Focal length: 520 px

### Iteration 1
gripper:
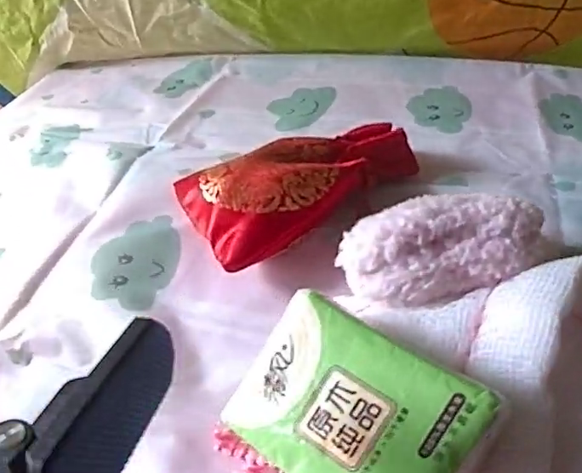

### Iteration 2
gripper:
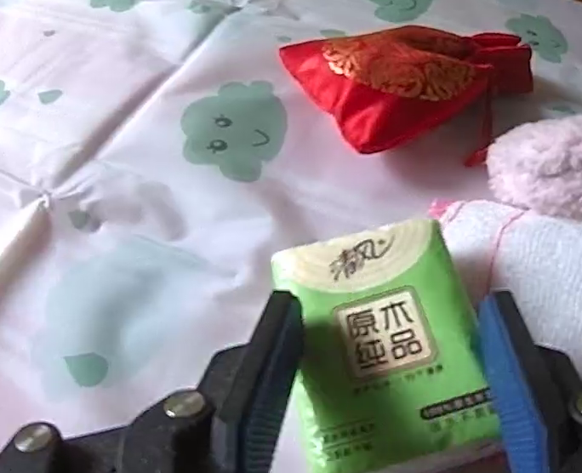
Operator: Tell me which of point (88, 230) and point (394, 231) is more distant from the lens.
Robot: Point (88, 230) is the more distant one.
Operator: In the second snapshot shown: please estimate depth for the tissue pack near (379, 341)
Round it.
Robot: I'd say 0.12 m.
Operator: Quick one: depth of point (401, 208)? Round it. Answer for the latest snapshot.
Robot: The depth is 0.19 m.
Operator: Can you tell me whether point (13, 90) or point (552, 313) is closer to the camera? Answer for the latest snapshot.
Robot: The nearer one is point (552, 313).
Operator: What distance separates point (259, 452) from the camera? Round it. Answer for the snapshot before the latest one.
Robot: Depth: 0.14 m.
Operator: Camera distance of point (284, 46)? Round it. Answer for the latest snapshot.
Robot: Its depth is about 0.26 m.
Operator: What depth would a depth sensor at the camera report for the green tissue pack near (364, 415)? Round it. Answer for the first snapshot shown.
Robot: The depth is 0.13 m.
